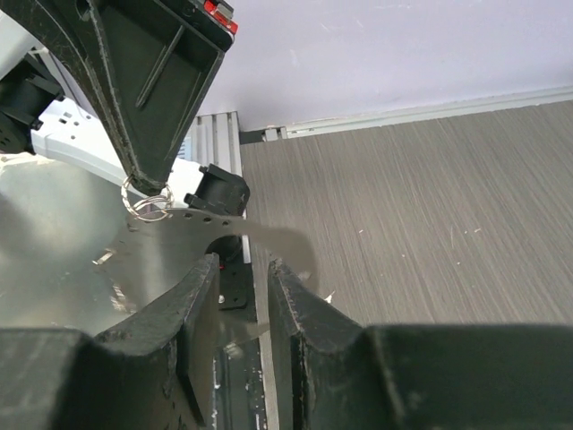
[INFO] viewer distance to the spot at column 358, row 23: 0.658 m
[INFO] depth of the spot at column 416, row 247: 0.574 m
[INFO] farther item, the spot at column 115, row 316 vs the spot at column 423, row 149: the spot at column 423, row 149
